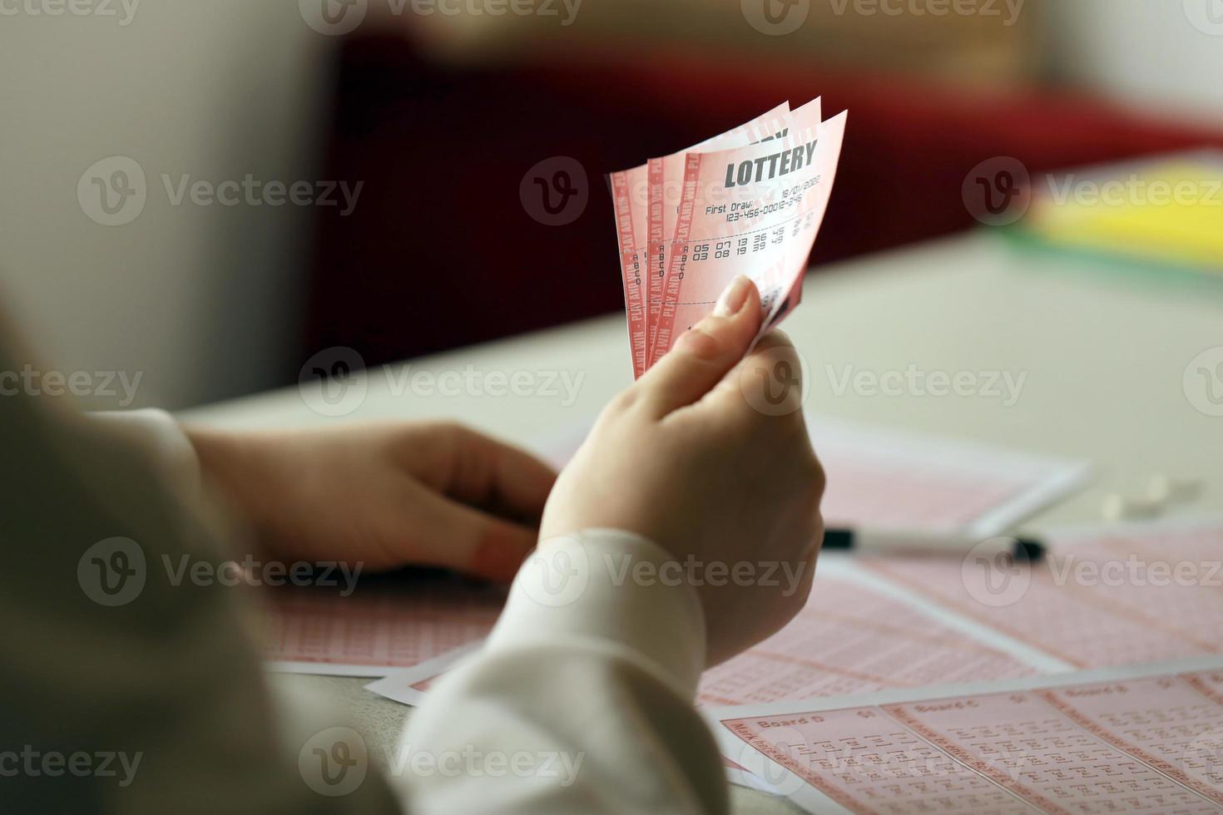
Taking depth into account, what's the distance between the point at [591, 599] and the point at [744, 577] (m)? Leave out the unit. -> 0.082
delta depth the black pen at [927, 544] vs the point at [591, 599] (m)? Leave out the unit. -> 0.329
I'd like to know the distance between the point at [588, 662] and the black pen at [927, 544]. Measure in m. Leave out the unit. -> 0.404
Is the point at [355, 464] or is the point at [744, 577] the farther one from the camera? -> point at [355, 464]
